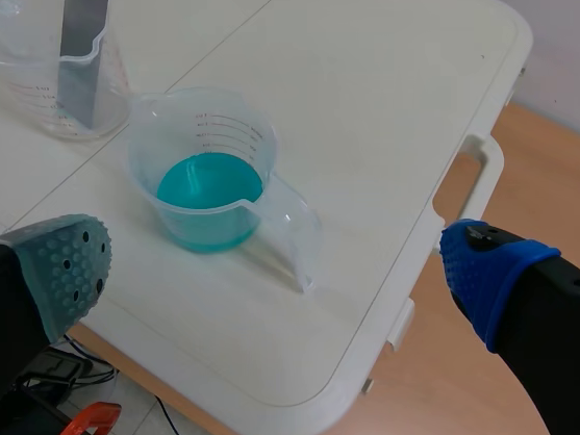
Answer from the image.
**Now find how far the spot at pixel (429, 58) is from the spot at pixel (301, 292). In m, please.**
0.31 m

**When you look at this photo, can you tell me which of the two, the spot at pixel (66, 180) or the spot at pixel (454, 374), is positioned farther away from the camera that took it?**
the spot at pixel (454, 374)

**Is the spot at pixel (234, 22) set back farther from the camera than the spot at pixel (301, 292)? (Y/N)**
Y

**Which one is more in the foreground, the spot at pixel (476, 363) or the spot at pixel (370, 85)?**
the spot at pixel (370, 85)

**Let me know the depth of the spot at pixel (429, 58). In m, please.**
0.45 m

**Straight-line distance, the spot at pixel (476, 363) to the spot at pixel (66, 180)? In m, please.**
0.50 m

